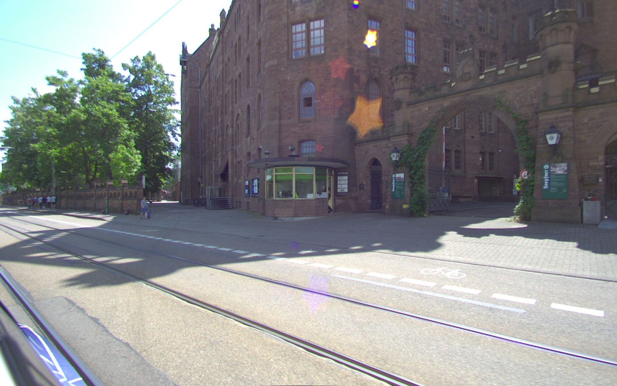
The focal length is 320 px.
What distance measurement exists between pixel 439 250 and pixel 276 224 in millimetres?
9132

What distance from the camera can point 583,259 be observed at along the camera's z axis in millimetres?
6944

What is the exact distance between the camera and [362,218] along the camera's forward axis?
1623 cm

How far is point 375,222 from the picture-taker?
14747mm

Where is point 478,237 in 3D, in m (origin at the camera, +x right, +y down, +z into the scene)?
(5.33, 1.34, 9.79)

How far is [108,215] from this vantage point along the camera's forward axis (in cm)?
2779

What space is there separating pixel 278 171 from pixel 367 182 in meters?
5.26

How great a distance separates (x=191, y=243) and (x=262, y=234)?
328 cm

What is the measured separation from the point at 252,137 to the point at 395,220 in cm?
1369

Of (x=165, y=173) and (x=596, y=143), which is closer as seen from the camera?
(x=596, y=143)

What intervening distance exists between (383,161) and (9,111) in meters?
72.4

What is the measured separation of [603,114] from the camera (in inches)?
431

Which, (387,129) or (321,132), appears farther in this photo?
(321,132)

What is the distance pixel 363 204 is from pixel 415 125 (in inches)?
202

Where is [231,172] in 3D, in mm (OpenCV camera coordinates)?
(-7060, -1811, 31452)

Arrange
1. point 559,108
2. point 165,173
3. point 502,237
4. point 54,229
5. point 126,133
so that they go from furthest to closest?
point 165,173
point 126,133
point 54,229
point 559,108
point 502,237

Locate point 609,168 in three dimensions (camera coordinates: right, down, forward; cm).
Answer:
(1064, -79, 1115)

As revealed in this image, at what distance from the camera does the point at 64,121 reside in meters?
32.1

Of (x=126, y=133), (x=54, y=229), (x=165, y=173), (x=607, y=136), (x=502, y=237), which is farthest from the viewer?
(x=165, y=173)

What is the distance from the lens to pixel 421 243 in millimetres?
9598

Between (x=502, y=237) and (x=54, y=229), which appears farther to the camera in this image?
(x=54, y=229)

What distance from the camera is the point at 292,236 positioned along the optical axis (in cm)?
1226

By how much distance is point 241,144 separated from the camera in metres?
27.6
